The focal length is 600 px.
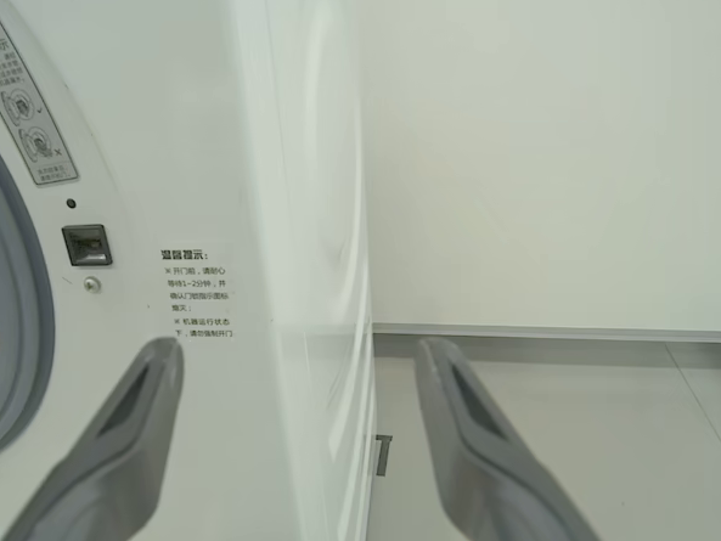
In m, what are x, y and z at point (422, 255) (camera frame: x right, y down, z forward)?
(0.090, -0.023, 0.957)

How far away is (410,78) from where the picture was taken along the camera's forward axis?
861mm

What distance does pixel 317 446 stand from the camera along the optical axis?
1.169 feet

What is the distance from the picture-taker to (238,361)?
0.285 m

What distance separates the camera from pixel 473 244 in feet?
3.089

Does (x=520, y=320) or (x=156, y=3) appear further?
(x=520, y=320)

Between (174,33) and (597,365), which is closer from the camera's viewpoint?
(174,33)

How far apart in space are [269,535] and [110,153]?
0.229m

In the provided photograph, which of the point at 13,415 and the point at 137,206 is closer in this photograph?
the point at 137,206

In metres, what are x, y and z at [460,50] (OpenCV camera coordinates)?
(0.123, -0.286, 0.844)

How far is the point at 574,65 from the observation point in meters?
0.840

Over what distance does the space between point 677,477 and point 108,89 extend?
0.815 metres

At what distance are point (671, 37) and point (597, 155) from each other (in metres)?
0.155

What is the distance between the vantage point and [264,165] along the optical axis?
0.262m

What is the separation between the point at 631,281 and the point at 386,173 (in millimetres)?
396

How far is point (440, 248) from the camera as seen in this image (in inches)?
37.39

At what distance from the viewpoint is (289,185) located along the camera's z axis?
306mm
